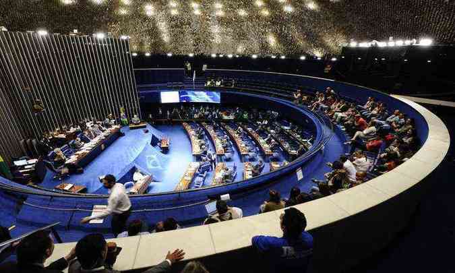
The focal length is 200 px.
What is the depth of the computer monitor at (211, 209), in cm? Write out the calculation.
Edge pixels: (210, 202), (210, 215)
True span ~ 25.0 cm
Span in the image = 215 - 202 = 13 px
Distance = focal length * true span / span in the image = 200 * 25.0 / 13 = 384.6 cm
